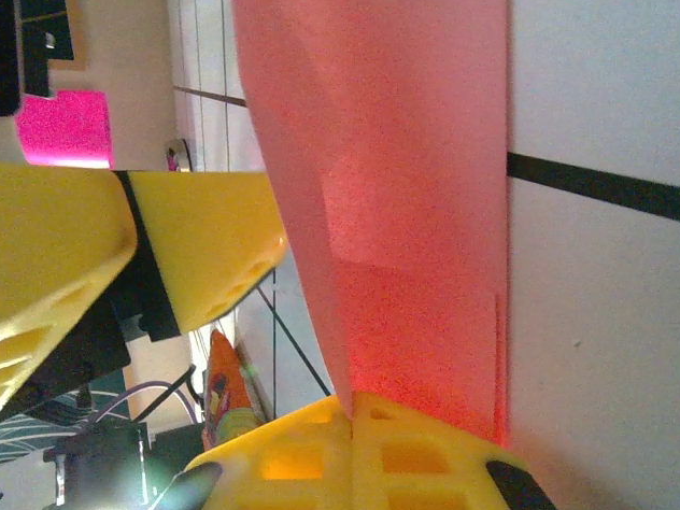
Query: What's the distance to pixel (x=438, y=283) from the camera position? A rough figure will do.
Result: Maybe 3 inches.
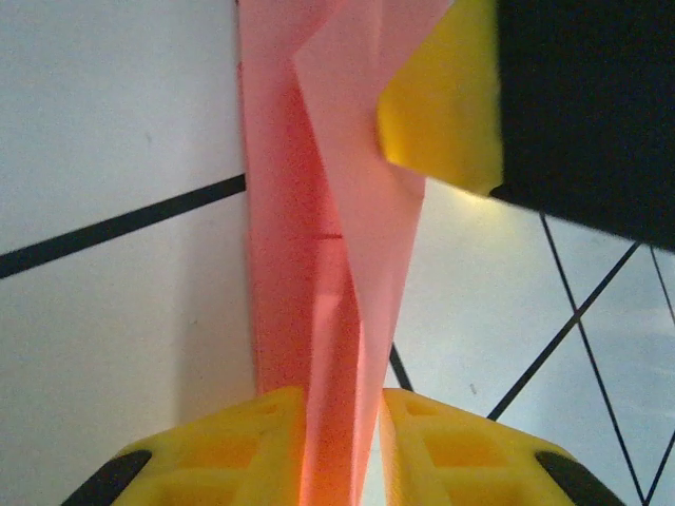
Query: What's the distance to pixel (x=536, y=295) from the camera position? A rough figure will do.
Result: Maybe 6 inches.
